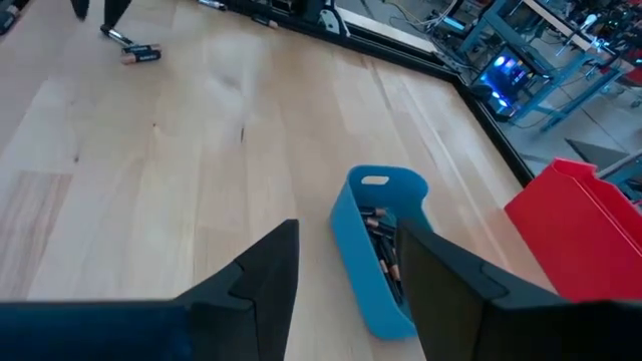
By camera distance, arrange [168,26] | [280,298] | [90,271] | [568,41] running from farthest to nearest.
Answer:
[568,41], [168,26], [90,271], [280,298]

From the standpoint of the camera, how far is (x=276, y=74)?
1.548 feet

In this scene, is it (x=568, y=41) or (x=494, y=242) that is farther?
(x=568, y=41)

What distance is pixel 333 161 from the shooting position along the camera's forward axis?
39.9 centimetres

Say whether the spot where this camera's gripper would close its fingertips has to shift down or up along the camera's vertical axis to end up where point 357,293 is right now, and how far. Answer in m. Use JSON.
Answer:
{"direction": "down", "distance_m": 0.078}

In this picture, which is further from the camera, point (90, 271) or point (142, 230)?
point (142, 230)

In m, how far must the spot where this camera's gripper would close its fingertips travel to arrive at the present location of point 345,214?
0.185

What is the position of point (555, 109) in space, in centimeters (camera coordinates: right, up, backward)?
(222.6, 66.8, -307.6)

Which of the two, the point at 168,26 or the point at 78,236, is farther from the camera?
the point at 168,26

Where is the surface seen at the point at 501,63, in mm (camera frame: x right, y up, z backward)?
(1762, 1136, -3169)

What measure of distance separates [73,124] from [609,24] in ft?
12.599

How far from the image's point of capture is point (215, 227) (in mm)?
280

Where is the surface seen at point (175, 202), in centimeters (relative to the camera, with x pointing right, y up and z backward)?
(-12.4, -1.9, -28.1)

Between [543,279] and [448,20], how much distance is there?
3970mm

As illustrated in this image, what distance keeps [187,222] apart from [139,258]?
46mm

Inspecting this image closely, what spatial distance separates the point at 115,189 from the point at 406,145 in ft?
1.237

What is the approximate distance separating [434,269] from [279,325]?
0.040 metres

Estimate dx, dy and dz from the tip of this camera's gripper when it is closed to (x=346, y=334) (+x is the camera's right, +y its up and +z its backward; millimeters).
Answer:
(11, -107, -157)

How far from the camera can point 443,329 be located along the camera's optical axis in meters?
0.078

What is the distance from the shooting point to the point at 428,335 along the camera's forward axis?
0.086 meters

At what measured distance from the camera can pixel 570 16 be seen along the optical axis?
9.507ft

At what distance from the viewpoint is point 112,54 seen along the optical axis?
36.6cm

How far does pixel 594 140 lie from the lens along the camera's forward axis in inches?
131.69

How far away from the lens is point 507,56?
312.4 cm

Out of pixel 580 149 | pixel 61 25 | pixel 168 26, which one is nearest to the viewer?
pixel 61 25

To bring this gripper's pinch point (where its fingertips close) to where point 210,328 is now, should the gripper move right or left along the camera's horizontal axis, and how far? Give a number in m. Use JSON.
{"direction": "left", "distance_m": 0.023}

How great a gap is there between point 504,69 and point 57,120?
3.636 metres
